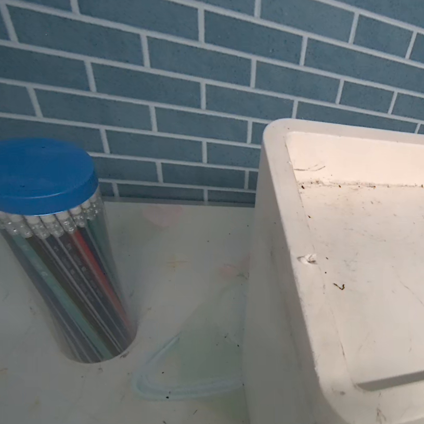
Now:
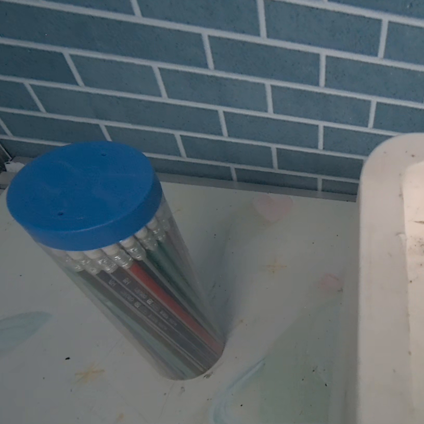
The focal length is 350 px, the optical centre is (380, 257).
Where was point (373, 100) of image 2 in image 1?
[249, 120]
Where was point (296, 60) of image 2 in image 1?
[178, 87]
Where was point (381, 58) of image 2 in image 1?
[253, 88]
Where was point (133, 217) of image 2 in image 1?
[82, 190]
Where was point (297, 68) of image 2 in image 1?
[180, 94]
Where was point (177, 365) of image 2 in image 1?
[97, 344]
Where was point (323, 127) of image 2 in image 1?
[206, 143]
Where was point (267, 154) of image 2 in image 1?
[151, 169]
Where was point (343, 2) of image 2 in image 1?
[218, 45]
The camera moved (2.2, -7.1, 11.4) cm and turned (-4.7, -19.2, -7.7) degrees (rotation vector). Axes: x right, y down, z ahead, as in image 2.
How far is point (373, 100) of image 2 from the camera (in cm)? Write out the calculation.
Same point in image 1: (249, 120)
Lens distortion: small, but non-square pixels can throw off triangulation
Estimated depth: about 40.6 cm
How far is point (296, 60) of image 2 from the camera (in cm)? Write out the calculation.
Same point in image 1: (178, 87)
Lens distortion: small, but non-square pixels can throw off triangulation
Estimated depth: about 37.3 cm
